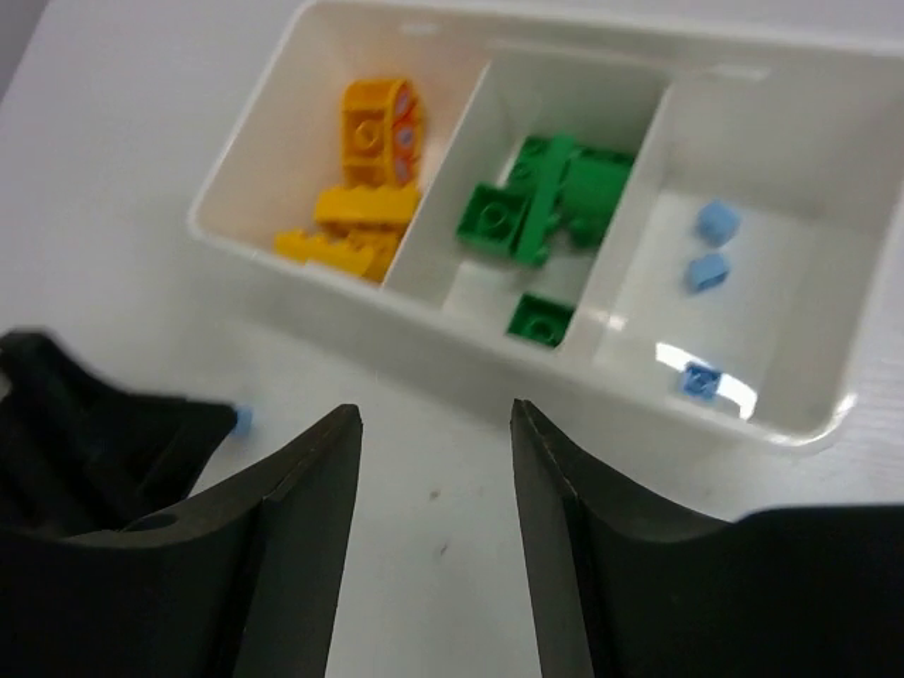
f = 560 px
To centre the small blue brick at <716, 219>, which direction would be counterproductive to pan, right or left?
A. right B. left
B
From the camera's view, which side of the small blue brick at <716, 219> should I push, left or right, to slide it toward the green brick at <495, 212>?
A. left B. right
B
